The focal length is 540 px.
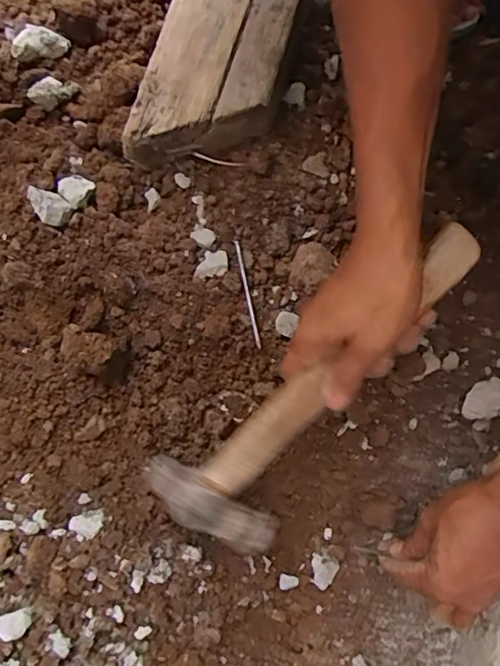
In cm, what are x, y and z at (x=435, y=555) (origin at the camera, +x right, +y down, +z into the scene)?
(14.0, 16.8, 41.1)

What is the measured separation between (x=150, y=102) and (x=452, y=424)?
1.365 feet

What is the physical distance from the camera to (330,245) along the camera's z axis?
0.500 meters

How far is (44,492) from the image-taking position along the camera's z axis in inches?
17.37

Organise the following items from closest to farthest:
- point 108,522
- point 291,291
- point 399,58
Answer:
point 399,58
point 108,522
point 291,291

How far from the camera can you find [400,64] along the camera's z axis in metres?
0.308

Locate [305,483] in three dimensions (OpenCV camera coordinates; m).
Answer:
(0.052, 0.140, 0.506)

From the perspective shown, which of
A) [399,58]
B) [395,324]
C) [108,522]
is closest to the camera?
[399,58]

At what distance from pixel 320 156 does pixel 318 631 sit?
43.9 cm

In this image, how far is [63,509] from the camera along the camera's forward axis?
0.436m

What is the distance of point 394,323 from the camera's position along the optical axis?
35.2 cm

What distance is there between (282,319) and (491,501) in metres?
0.209

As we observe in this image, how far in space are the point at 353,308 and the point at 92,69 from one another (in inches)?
16.00

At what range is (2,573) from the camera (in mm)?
428

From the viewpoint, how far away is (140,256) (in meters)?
0.472

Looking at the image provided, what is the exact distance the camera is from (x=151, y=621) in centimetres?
43.3

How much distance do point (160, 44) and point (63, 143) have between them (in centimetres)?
13.5

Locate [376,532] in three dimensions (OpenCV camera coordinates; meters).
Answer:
(0.121, 0.191, 0.520)

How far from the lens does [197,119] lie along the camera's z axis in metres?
0.469

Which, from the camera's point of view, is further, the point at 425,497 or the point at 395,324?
the point at 425,497

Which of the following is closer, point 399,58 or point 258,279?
point 399,58

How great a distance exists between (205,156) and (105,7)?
0.210m
